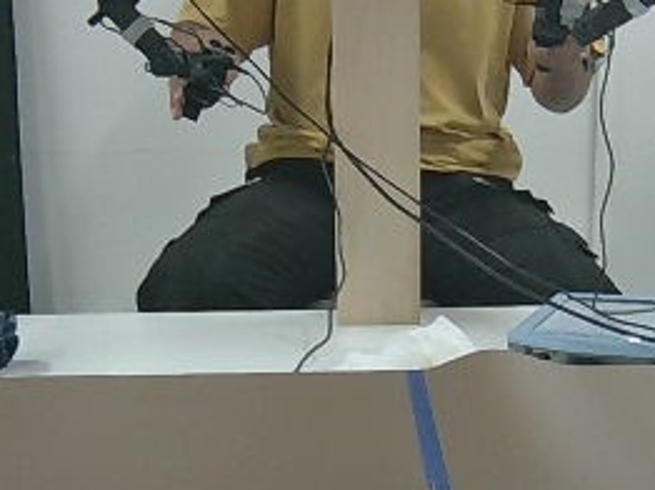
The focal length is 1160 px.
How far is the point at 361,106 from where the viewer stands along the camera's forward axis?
50.21 inches

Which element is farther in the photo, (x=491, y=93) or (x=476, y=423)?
(x=491, y=93)

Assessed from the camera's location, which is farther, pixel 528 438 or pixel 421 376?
pixel 421 376

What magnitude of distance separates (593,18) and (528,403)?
81.5 cm

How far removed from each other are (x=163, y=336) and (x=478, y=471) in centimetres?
78.7

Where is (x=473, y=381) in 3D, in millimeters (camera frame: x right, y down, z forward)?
(85, 79, 669)

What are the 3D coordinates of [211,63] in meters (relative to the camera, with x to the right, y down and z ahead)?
(-0.138, -0.216, 1.415)

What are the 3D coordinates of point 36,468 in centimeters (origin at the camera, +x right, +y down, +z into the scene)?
(-13.4, 10.3, 53.7)

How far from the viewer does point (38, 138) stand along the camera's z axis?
2.534m

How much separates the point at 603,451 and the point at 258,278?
3.186ft

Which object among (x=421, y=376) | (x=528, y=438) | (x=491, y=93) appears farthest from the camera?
(x=491, y=93)

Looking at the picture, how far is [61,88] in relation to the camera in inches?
99.30

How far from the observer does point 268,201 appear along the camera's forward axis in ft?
5.246

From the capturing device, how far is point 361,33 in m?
1.264

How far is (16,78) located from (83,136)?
19.8 centimetres

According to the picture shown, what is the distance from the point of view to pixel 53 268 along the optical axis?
257.2cm

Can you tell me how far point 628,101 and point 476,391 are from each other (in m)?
2.031

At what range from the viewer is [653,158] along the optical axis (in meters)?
2.568

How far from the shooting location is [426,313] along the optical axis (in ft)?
4.455

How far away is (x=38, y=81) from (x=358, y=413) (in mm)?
2055

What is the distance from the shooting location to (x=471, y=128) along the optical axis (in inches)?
68.04

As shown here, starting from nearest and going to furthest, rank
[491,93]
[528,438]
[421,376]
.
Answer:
[528,438] < [421,376] < [491,93]
